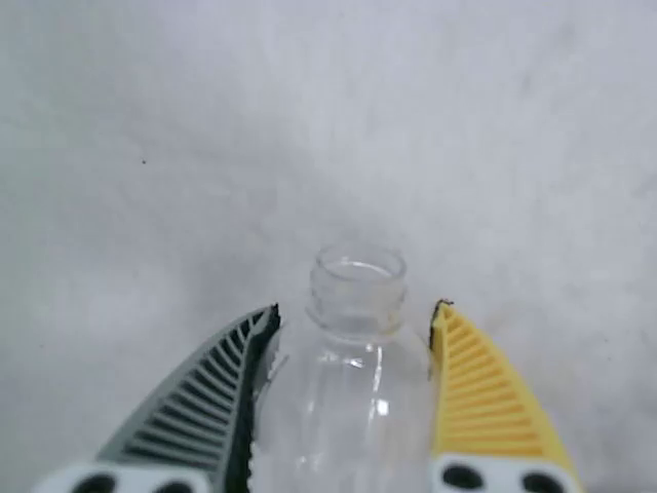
**Question:** Report the depth value at the bare table at <155, 123>. Tell me briefly.
**Answer:** From the viewpoint of this photo, the bare table at <155, 123> is 14.0 centimetres away.

**Question:** Camera-to-point <64, 163> range? Tell me briefly.
**Answer:** The distance from the camera to point <64, 163> is 14.2 centimetres.

**Question:** Please give distance of the bare table at <155, 123> from point <64, 163>. Tell me briefly.
**Answer:** From the bare table at <155, 123> to point <64, 163> it is 3.1 centimetres.

**Question:** For this image, determine the depth of point <58, 378>. Tell me briefly.
**Answer:** Along the camera's viewing axis, point <58, 378> is 14.9 centimetres out.

**Question:** Find the depth of point <333, 259>. Tell me briefly.
**Answer:** Point <333, 259> sits 14.1 centimetres from the camera.

**Question:** Point <185, 116> to point <58, 378>, how far? Tell me briefly.
**Answer:** As the crow flies, point <185, 116> to point <58, 378> is 9.3 centimetres.

